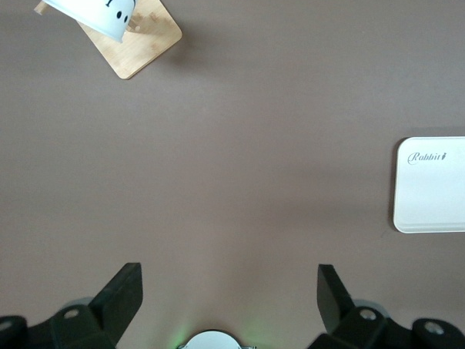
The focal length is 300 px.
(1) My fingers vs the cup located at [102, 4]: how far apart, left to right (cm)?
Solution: left: 15.5 cm
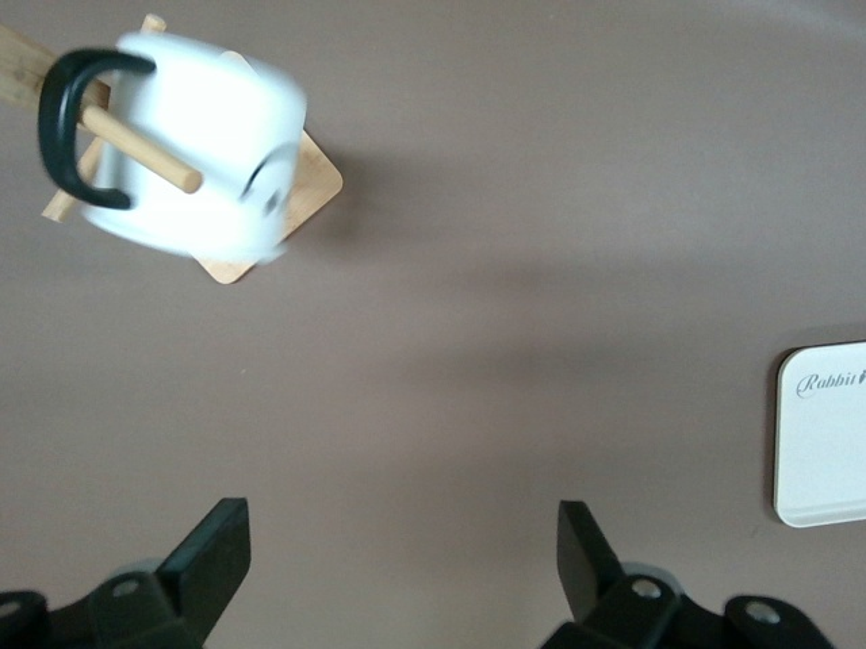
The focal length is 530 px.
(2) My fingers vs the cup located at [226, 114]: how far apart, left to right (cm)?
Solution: left: 8.0 cm
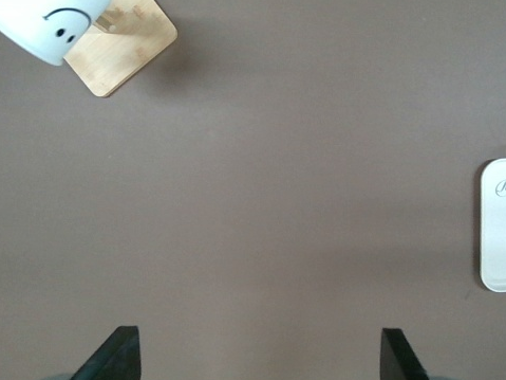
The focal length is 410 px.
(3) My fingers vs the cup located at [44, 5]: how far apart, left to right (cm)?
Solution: left: 18.5 cm
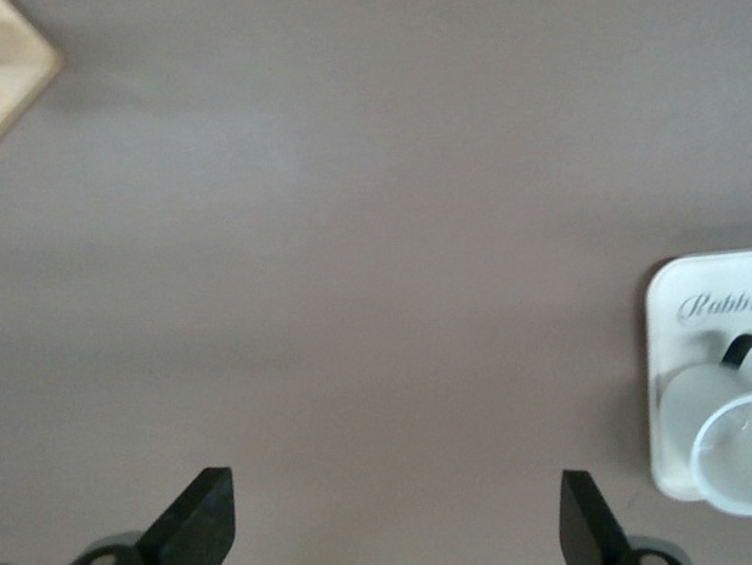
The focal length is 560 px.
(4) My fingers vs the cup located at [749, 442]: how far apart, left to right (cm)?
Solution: right: 28.6 cm
